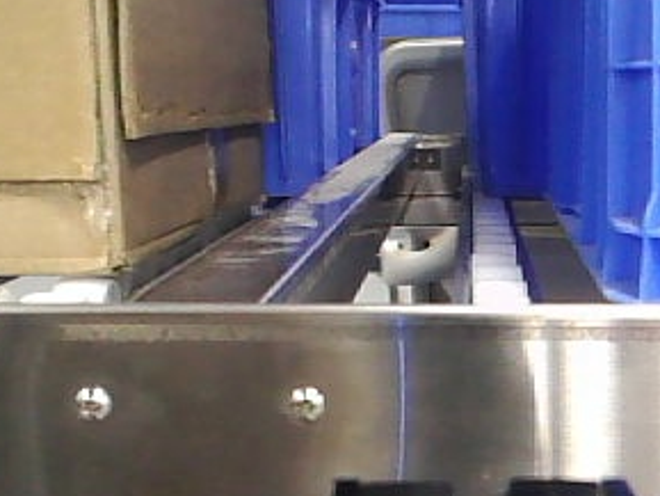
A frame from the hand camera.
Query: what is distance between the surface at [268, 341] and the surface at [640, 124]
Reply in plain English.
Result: Roughly 0.144 m.
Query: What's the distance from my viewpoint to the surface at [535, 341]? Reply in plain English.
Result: It's roughly 0.298 m from the lens.
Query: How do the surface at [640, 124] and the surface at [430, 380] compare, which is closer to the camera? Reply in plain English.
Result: Going with the surface at [430, 380].
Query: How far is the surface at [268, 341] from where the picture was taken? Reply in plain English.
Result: Depth: 0.308 m.
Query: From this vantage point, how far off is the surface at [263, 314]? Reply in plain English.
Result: Somewhere near 0.309 m.
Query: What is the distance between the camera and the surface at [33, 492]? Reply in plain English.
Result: Roughly 0.320 m from the viewpoint.
